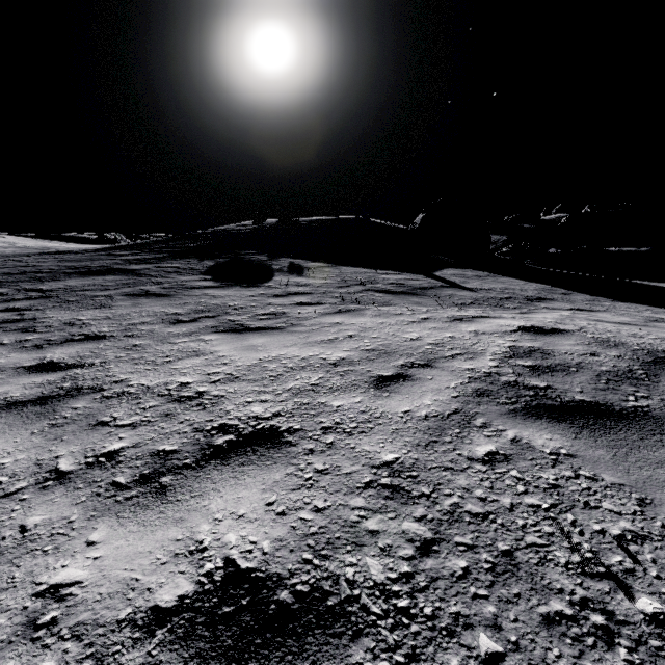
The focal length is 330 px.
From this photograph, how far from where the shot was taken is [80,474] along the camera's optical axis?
75.9 inches

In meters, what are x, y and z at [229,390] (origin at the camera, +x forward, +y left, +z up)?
(2.92, 0.91, -0.51)

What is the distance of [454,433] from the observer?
2.10 m

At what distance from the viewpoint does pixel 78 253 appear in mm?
15594

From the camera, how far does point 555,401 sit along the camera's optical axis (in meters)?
2.46

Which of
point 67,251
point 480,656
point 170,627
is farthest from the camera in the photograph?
point 67,251

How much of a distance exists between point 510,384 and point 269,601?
232cm

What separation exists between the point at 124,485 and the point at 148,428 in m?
0.61

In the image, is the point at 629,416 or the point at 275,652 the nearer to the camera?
the point at 275,652

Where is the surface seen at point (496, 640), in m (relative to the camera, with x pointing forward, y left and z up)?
(1.07, -0.53, -0.99)

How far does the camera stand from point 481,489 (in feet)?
5.46

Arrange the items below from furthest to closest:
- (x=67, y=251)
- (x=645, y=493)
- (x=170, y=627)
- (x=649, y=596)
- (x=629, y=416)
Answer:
(x=67, y=251) > (x=629, y=416) > (x=645, y=493) > (x=649, y=596) > (x=170, y=627)

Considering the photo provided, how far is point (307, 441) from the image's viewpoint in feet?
6.87

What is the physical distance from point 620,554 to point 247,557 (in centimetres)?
151

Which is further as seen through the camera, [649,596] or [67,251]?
[67,251]

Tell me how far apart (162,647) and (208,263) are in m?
12.2

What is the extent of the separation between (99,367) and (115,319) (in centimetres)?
239

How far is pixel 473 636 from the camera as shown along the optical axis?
108 cm

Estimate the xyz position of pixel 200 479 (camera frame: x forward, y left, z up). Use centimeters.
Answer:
(181, 72, -80)

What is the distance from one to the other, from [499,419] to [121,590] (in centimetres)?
220

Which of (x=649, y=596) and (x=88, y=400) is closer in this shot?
(x=649, y=596)

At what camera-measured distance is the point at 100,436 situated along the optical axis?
2311mm

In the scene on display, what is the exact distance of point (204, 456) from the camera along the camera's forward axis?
2012mm
